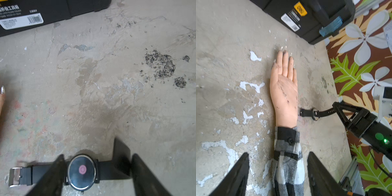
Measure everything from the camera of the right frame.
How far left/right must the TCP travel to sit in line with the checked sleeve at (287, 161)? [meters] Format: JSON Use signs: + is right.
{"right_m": 0.014}
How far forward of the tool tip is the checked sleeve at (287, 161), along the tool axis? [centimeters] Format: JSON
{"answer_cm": 5.9}
